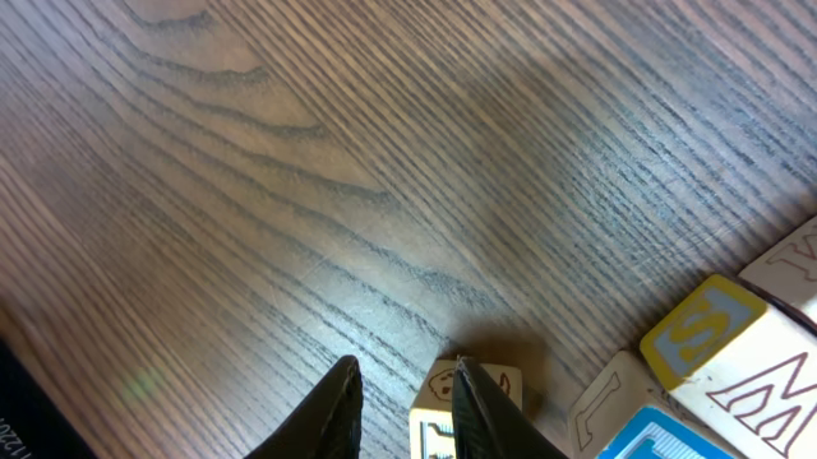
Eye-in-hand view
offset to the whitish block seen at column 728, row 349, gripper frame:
7.2 cm right, 0.9 cm up, 0.0 cm forward
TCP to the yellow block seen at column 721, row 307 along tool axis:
1.3 cm
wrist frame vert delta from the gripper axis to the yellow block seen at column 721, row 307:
1.1 cm up
